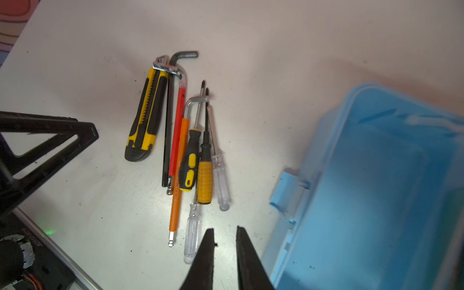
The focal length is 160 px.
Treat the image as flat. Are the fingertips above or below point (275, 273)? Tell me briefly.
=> The fingertips appear above point (275, 273) in the image.
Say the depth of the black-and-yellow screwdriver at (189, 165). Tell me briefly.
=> Its depth is about 8.9 in.
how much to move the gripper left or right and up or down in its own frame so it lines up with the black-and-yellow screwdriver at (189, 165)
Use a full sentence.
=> It's 1.8 in to the left and 1.5 in down in the gripper's frame.
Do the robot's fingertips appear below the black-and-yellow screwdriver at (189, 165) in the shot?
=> Yes.
